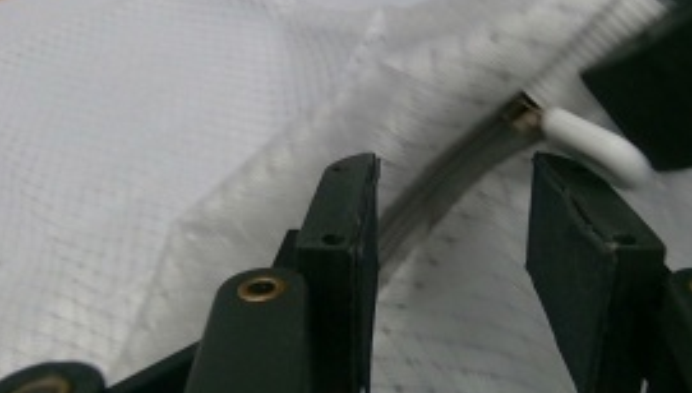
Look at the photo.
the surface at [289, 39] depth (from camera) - 25.9 cm
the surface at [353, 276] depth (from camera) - 7.1 cm
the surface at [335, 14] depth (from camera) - 26.7 cm
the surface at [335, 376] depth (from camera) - 7.4 cm
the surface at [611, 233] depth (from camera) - 6.7 cm
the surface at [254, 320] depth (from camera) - 6.4 cm
